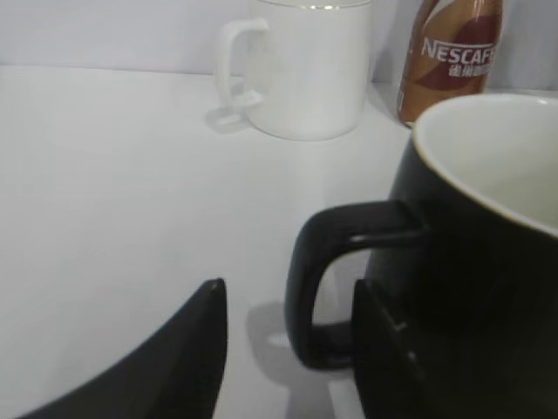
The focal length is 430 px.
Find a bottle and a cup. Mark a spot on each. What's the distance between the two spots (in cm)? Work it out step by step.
Bottle: at (456, 32), depth: about 27.3 cm
Cup: at (309, 48), depth: about 26.3 cm
Offset across the image: about 9.4 cm
Depth offset = 27.3 - 26.3 = 1.0 cm
Total distance = sqrt(offset across the image^2 + depth offset^2) = sqrt(9.4^2 + 1.0^2) = 9.5 cm
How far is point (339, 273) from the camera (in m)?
0.19
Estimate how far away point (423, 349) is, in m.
0.08
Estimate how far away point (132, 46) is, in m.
0.39
